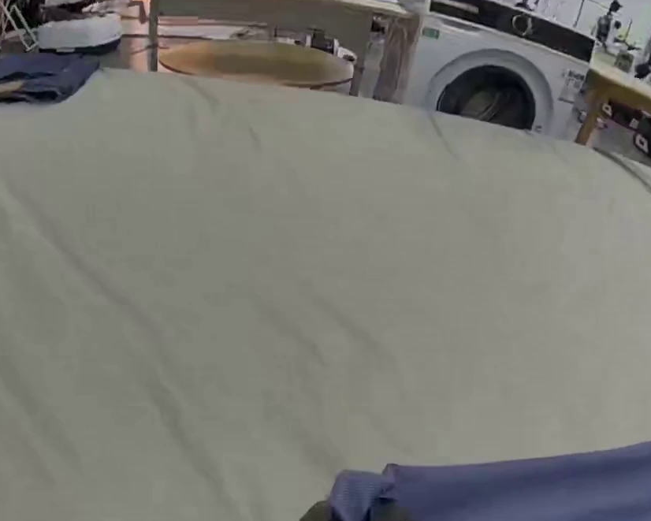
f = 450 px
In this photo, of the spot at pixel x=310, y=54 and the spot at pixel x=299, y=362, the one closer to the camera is the spot at pixel x=299, y=362.
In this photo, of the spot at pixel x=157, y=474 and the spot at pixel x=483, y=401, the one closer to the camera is the spot at pixel x=157, y=474.
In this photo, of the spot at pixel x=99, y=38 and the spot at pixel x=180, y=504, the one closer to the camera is the spot at pixel x=180, y=504.
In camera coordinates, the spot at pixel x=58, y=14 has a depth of 282.3cm.
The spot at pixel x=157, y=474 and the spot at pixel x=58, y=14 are 387.8cm apart.
